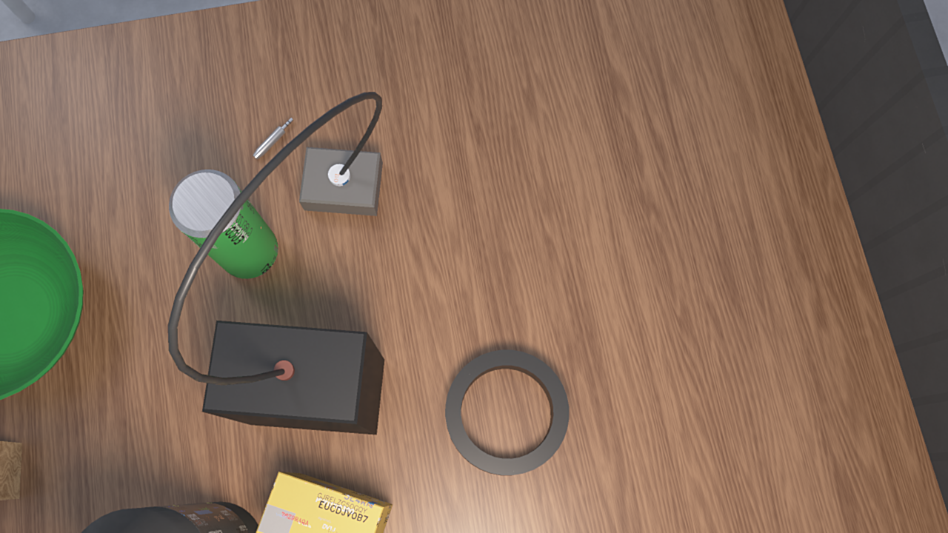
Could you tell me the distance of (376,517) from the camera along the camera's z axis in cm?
59.8

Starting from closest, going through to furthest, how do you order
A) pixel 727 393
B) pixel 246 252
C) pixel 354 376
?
1. pixel 354 376
2. pixel 246 252
3. pixel 727 393

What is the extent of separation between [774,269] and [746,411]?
0.13m

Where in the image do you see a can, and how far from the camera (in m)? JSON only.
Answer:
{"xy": [241, 237], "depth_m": 0.634}

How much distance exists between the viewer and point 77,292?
696 mm

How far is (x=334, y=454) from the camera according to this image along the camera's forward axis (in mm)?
691

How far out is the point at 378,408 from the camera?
692mm

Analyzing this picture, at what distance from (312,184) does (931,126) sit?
493mm

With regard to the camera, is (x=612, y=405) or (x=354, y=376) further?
(x=612, y=405)

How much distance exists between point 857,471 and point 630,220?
0.931 ft

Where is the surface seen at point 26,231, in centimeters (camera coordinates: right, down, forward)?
(-38.2, -3.0, 70.6)

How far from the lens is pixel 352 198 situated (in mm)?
719

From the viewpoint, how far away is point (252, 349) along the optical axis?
1.883 feet

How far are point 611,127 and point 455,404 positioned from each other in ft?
0.97

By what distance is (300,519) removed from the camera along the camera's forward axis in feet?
1.96

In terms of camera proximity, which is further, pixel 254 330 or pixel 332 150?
pixel 332 150

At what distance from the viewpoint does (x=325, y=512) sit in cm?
59.9

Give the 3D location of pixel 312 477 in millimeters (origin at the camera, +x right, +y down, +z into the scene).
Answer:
(-132, 173, 679)
